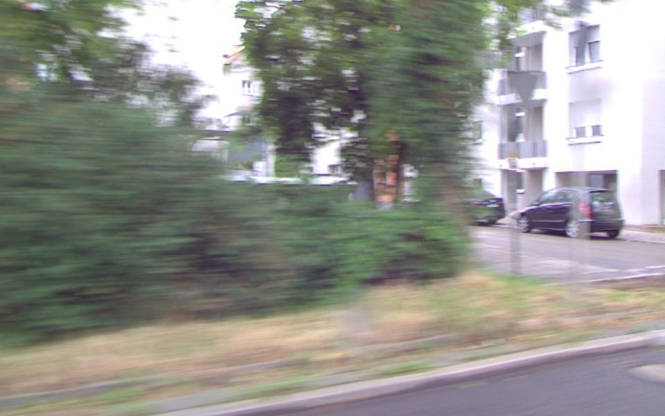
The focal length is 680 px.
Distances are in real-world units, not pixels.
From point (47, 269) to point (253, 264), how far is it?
5.69 ft

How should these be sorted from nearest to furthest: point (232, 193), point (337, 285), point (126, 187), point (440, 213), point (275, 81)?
1. point (126, 187)
2. point (232, 193)
3. point (337, 285)
4. point (440, 213)
5. point (275, 81)

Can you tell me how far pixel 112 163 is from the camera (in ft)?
16.8

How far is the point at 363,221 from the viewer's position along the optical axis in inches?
272

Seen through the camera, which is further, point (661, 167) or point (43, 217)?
point (661, 167)

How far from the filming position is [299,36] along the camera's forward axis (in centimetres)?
1385

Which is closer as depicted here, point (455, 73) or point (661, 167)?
point (455, 73)

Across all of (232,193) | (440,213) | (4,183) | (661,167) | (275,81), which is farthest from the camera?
(661,167)

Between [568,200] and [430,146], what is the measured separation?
1.48 m

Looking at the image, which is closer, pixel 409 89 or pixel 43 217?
pixel 43 217

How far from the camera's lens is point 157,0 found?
9.14m

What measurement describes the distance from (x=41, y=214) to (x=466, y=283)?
3850mm

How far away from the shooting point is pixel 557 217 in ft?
70.5

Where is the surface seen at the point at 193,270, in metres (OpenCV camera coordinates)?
(-1.13, 0.48, 5.70)

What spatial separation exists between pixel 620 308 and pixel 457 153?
7.25 feet

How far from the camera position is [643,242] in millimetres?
17908

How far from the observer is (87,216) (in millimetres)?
5030

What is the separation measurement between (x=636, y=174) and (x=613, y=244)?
7.40m

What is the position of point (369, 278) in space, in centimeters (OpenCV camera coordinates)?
(37, 65, 672)

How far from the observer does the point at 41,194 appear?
4743 mm

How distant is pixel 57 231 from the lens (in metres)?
5.07

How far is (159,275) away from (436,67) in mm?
3453

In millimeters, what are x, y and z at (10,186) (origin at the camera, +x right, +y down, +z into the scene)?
(-2179, -144, 4779)
